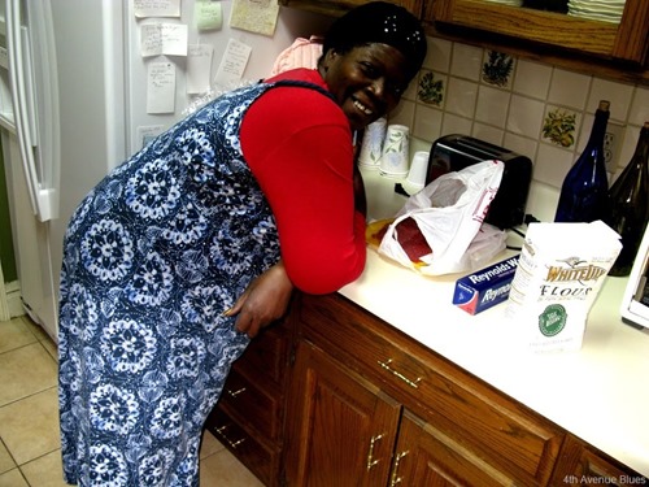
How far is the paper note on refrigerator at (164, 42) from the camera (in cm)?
158.6
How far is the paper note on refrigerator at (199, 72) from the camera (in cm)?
168.8
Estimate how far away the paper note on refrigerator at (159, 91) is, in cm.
164.3
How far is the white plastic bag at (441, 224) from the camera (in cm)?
132.2
